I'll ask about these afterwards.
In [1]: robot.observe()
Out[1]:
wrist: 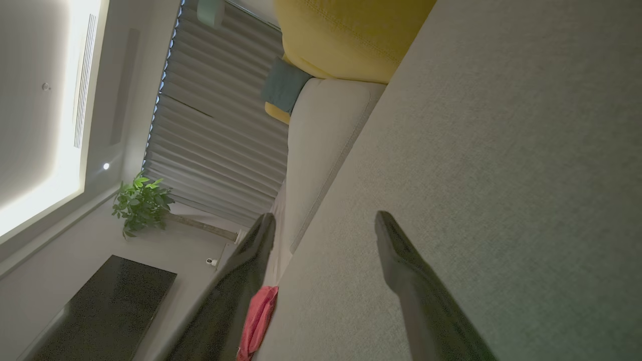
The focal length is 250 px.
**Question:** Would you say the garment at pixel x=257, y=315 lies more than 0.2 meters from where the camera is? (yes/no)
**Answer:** yes

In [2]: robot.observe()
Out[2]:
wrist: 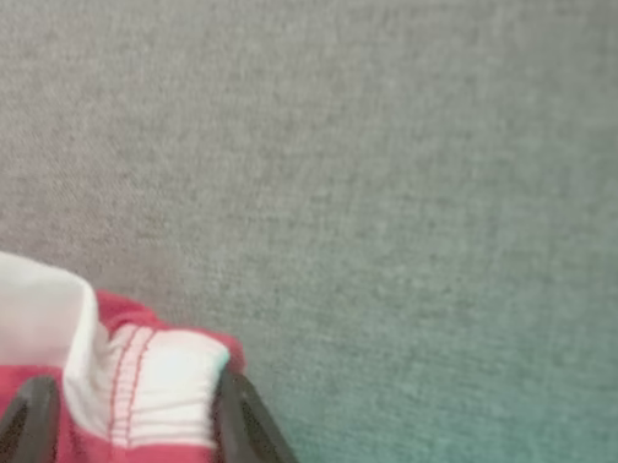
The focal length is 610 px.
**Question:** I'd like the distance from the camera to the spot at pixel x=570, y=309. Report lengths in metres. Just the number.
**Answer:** 0.12

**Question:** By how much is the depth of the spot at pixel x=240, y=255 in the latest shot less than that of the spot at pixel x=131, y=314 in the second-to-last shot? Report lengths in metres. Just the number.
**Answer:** 2.15

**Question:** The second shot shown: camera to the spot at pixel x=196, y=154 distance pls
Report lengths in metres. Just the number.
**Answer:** 0.15

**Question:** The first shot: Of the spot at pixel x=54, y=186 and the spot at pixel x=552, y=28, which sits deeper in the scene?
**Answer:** spot at pixel x=54, y=186

